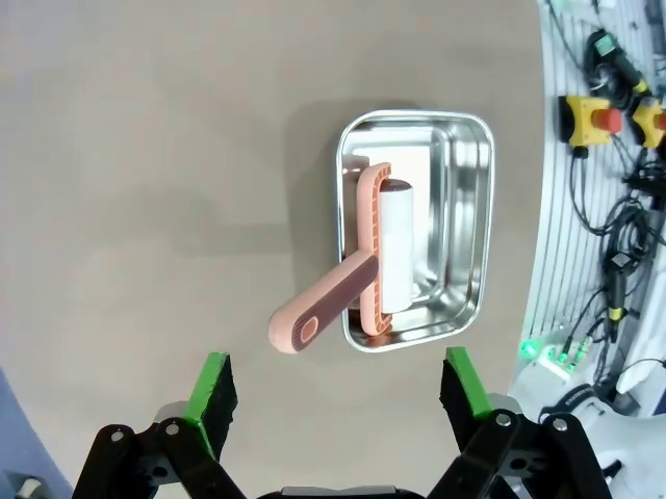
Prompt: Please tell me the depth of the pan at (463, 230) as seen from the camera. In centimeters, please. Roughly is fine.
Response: 32 centimeters.

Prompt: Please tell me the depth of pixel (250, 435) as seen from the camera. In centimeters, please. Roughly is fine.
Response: 36 centimeters.

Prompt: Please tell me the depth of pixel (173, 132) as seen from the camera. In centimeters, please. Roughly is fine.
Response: 26 centimeters.

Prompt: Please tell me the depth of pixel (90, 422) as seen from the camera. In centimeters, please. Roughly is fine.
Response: 31 centimeters.

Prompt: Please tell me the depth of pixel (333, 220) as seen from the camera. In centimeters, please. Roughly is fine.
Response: 31 centimeters.

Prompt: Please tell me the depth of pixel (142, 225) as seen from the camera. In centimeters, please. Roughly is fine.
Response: 27 centimeters.

